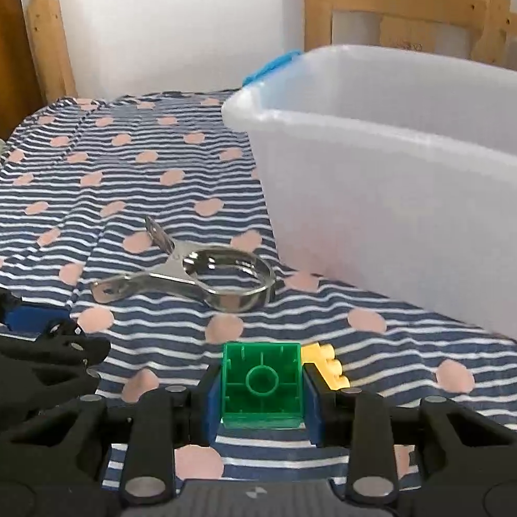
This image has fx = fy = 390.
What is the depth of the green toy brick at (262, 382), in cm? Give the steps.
Physical span ≈ 2.9 cm
Edge pixels: (262, 343), (262, 427)
Span in pixels = 427 − 343 = 84 px
Depth = focal length × physical span ÷ span in pixels = 390 × 2.9 ÷ 84 = 13.5 cm
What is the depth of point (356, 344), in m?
0.230
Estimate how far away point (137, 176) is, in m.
0.399
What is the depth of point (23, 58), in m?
0.490
